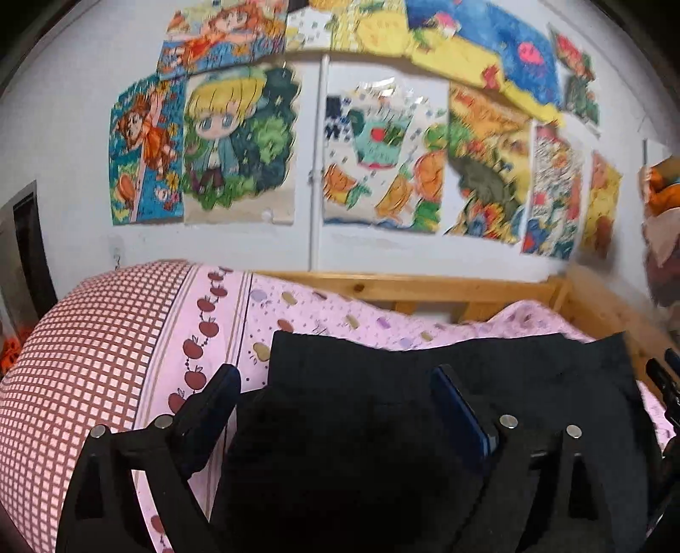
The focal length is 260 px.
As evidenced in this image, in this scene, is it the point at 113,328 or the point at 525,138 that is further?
the point at 525,138

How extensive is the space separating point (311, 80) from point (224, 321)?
0.480m

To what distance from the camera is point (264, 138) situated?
17.27 inches

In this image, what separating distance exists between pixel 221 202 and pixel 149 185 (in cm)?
20.1

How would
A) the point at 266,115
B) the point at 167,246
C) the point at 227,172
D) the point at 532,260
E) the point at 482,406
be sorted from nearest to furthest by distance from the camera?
the point at 482,406, the point at 266,115, the point at 227,172, the point at 167,246, the point at 532,260

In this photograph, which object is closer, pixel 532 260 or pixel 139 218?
pixel 139 218

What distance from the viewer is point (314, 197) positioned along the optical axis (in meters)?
0.503

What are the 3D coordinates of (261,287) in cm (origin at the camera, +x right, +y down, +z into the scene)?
(-8.8, -1.0, 29.9)

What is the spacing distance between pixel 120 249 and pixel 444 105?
0.863 m

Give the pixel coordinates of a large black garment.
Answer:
[425,383]

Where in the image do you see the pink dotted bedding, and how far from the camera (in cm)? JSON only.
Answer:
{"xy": [340, 315], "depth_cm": 33.0}

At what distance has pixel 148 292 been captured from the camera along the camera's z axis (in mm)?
213

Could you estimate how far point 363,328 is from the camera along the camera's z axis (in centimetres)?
33.1

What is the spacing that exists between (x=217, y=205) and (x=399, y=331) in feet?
1.444

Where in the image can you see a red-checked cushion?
[85,340]

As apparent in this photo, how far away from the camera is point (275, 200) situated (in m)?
0.500

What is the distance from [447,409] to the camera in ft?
0.304

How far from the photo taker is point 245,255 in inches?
21.65

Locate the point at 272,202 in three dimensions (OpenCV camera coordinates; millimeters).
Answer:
(-131, -192, 503)

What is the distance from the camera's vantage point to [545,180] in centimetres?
48.4
